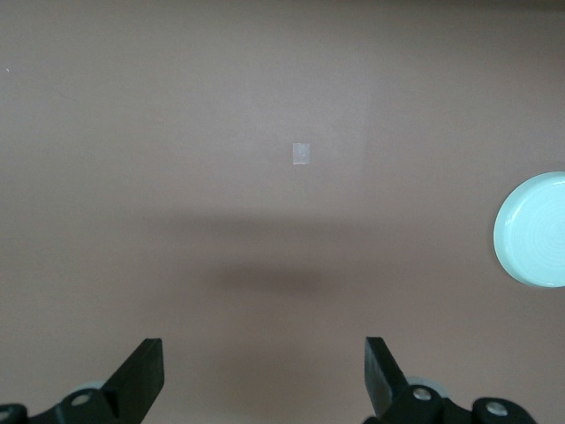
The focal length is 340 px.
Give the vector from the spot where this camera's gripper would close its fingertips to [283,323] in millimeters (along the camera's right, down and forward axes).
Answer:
(8, 106, 370)

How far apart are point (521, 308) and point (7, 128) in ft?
2.691

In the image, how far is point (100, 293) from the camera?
0.524 metres

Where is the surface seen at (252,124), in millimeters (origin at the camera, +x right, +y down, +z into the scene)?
(-46, -130, 489)

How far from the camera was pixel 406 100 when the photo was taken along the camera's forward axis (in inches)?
19.17

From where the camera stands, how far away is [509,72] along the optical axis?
1.586ft

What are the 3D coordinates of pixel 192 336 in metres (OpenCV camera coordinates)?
(-0.145, 0.189, 0.536)

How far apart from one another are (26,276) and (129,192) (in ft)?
0.686

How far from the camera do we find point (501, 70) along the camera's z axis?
19.00 inches

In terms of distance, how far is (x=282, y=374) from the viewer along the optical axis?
0.548 meters

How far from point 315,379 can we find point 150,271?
31.2 centimetres

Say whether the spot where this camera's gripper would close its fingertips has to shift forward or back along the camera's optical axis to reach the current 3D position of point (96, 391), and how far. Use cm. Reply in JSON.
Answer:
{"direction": "back", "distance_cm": 5.6}

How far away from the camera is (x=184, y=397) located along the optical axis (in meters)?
0.551

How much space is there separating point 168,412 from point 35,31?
0.600 meters

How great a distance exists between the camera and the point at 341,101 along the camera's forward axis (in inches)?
19.13

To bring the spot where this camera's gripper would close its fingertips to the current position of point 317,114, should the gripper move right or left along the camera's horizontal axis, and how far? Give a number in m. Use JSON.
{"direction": "right", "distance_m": 0.056}

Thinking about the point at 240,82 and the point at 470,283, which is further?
the point at 470,283

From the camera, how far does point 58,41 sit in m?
0.469

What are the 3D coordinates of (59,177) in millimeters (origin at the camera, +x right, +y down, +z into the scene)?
(-330, -57, 496)

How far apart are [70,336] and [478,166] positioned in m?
0.678

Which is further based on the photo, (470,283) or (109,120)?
(470,283)

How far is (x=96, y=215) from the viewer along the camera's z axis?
1.659 feet

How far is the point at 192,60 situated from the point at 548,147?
531mm

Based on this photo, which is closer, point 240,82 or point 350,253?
point 240,82

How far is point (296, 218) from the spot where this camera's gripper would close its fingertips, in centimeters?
35.1
